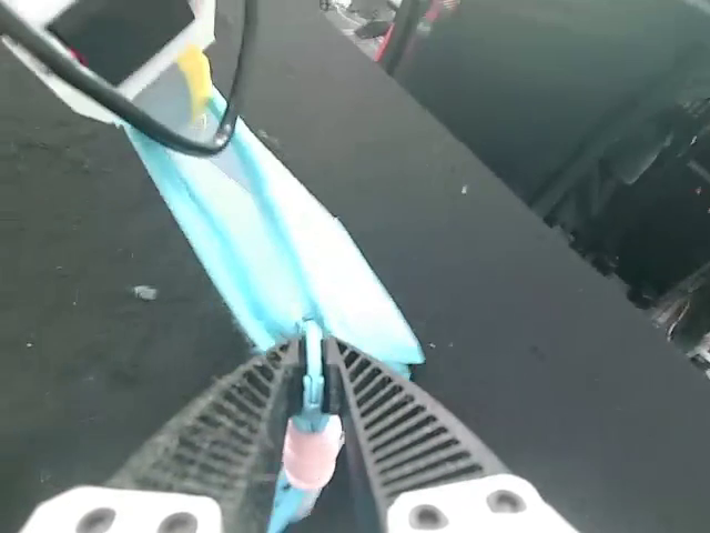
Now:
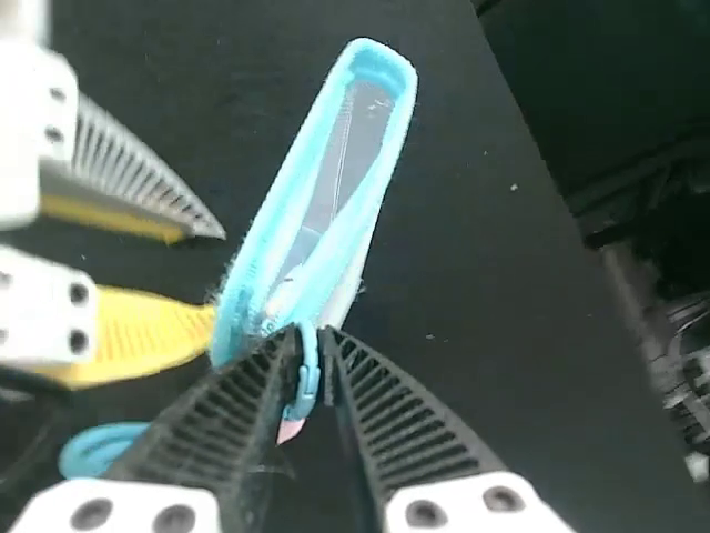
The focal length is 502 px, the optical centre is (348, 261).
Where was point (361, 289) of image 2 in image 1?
hidden
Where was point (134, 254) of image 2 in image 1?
[91, 317]
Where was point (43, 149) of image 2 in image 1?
out of view
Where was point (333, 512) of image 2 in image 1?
out of view
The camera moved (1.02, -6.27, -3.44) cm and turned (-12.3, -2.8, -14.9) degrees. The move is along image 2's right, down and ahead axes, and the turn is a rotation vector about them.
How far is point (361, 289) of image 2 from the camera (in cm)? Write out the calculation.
In image 1: hidden, so can't triangulate
Depth: about 37.4 cm
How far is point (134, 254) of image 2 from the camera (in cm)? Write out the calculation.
In image 1: (91, 317)
Lens distortion: small
Without the rotation = (91, 317) rotated by (12.3, 2.8, 14.9) degrees = (126, 146)
Shift in y = 146 - 254 = -108 px
Pixels from centre = 146 - 261 = -115 px
Depth = (focal length * move down - pixels from centre * move ahead) / shift = (502 * (-6.27) - (-115) * (-3.44)) / (-108) = (-3147.54 - 395.6) / (-108) = -3543.14 / (-108) = 32.8 cm
